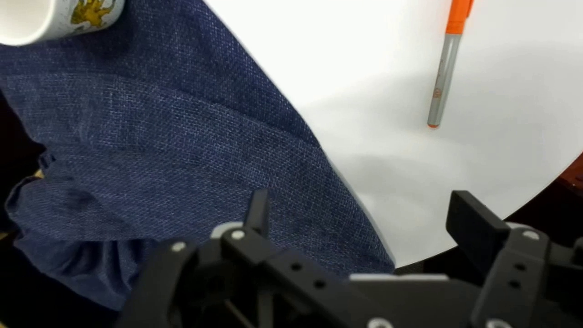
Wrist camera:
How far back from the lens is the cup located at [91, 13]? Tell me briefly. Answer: Approximately 26.1 centimetres.
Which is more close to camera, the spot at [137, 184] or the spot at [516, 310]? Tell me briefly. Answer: It looks like the spot at [516, 310] is nearer.
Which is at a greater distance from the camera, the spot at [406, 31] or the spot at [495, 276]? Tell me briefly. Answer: The spot at [406, 31] lies farther out.
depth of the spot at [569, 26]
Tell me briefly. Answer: 24.4 centimetres.
